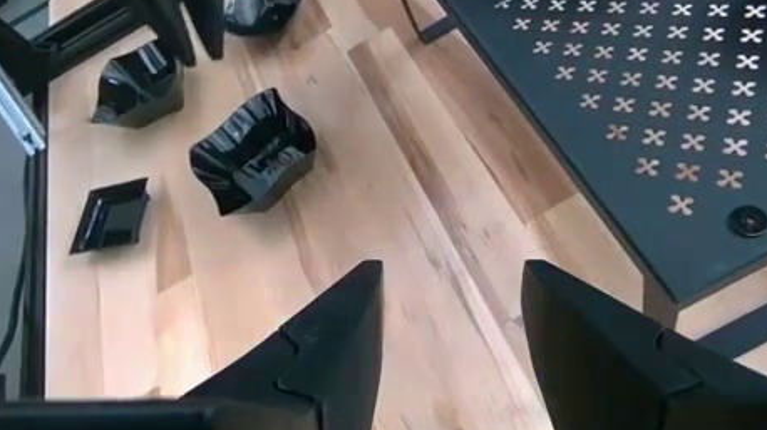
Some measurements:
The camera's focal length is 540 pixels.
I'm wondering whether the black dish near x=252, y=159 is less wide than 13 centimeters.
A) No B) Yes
B) Yes
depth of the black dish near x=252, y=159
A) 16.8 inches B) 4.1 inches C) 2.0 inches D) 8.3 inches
A) 16.8 inches
